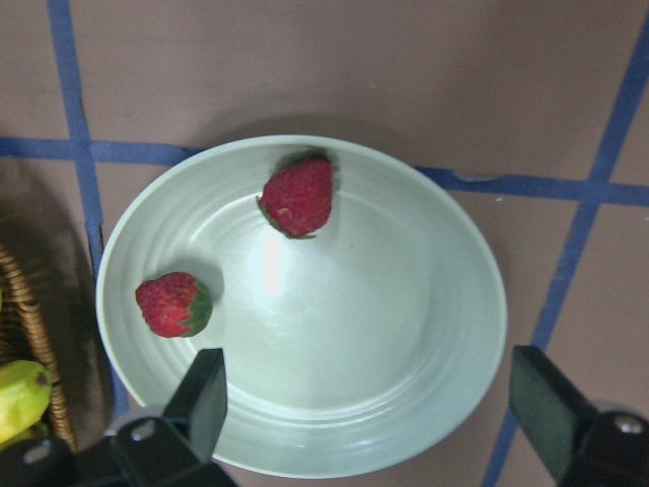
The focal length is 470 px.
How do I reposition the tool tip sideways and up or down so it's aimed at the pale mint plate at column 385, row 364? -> 1.5 cm to the right and 4.8 cm down.
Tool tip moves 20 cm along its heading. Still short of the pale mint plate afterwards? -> No.
